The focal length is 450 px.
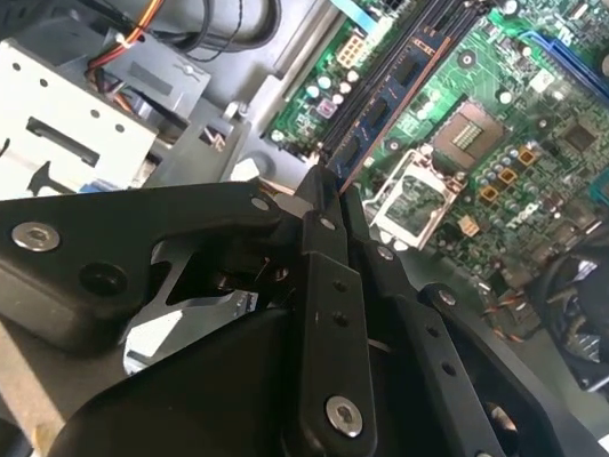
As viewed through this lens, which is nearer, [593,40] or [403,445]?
[403,445]

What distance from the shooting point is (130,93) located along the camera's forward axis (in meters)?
0.300

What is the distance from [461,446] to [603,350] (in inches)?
9.65

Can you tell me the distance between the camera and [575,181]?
13.21 inches

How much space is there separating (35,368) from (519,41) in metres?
0.315

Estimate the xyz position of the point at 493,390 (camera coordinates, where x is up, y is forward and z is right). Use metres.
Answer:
(-0.034, 0.095, 0.039)

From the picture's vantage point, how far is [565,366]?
0.296 m

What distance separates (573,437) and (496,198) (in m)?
0.287

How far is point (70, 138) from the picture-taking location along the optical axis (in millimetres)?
177

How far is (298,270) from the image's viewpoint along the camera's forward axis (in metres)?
0.099

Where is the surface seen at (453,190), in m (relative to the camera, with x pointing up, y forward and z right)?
(0.029, 0.337, 0.112)

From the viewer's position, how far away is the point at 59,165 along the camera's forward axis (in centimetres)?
18.3

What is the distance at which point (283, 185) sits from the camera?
14.00 inches

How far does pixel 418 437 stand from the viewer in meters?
0.071

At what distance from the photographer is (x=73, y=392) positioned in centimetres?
6.3

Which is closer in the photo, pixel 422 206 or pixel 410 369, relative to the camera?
pixel 410 369

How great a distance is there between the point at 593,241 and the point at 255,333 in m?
0.299

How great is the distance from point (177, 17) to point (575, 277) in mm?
315

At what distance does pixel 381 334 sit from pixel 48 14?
0.781 ft

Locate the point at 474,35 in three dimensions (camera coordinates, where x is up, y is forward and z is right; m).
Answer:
(0.124, 0.283, 0.110)

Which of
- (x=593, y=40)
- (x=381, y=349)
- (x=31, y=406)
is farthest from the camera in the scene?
(x=593, y=40)

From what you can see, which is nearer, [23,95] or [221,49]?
[23,95]

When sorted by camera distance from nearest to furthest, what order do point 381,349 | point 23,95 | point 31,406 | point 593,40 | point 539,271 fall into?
point 31,406 < point 381,349 < point 23,95 < point 593,40 < point 539,271
